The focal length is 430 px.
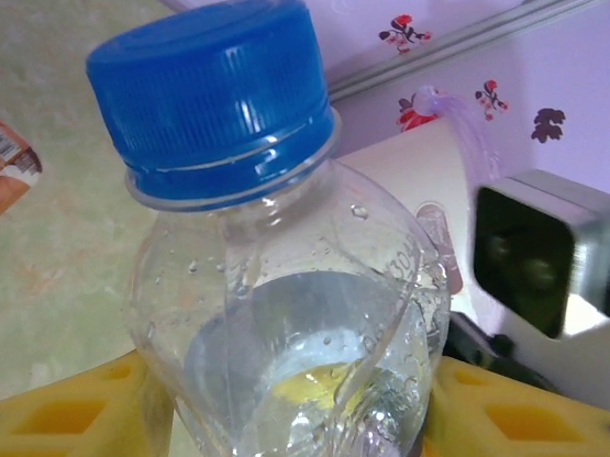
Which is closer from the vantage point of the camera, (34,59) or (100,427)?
(100,427)

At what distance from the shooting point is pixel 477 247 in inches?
6.19

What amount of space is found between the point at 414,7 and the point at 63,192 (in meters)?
0.576

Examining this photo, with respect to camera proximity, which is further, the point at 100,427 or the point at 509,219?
the point at 509,219

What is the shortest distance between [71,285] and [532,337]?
34.3 centimetres

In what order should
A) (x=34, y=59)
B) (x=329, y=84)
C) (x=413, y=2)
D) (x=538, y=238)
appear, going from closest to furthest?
(x=538, y=238) < (x=34, y=59) < (x=413, y=2) < (x=329, y=84)

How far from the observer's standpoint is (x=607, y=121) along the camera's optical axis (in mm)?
655

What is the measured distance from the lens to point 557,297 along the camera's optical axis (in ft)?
0.424

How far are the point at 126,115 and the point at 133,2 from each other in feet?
1.710

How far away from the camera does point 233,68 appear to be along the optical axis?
0.063 metres

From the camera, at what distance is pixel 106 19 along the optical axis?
450 mm

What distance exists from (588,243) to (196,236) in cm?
10.1

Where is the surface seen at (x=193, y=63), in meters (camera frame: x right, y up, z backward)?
(-0.016, 0.024, -0.062)

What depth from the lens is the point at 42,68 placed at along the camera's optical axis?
374 millimetres

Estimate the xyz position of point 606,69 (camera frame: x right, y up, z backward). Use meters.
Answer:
(0.458, 0.242, -0.661)

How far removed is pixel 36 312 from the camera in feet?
1.085

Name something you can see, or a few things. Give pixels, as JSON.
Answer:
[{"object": "clear blue-capped bottle", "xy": [256, 282]}]

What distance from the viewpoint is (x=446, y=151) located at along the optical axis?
0.419m
